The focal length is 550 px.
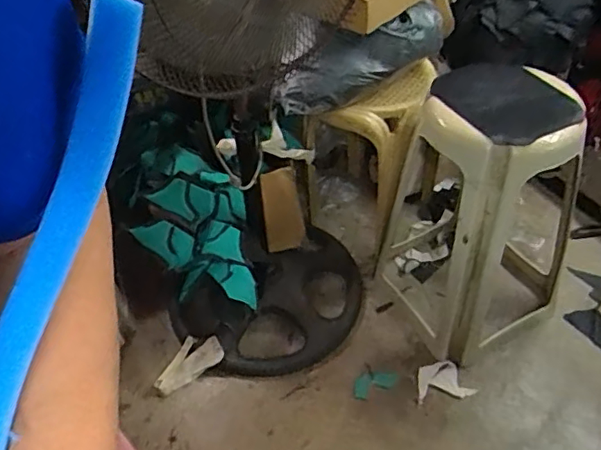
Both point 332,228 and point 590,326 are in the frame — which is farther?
point 332,228

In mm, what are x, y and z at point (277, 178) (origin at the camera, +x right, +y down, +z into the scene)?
(-51, -104, 1252)

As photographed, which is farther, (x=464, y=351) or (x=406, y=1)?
(x=464, y=351)

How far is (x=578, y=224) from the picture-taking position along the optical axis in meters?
1.420

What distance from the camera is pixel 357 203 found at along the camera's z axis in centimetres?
155.1

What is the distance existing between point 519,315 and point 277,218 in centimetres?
59.1

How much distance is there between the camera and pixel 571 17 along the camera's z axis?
3.958 ft

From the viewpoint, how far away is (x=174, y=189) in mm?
1153

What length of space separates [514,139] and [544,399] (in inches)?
23.84

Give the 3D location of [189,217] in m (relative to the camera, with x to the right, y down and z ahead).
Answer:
(-0.232, -0.015, 1.163)

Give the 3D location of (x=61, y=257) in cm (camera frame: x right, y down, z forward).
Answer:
(-10.4, 1.4, 24.1)

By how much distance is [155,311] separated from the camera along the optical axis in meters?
1.359

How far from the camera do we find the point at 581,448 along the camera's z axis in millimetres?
1099

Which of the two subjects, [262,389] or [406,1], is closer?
[406,1]

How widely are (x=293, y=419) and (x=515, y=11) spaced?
39.94 inches

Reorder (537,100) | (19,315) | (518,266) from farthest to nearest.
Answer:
(518,266) > (537,100) > (19,315)

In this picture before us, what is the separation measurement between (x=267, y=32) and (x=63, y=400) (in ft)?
1.879

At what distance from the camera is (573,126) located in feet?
2.914

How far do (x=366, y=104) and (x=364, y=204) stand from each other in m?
0.424

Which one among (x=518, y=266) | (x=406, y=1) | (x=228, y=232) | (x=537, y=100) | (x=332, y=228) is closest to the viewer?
(x=537, y=100)

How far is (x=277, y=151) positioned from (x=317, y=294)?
36.9 cm

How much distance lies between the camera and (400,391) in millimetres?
1188

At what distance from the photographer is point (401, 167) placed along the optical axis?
121.0 centimetres
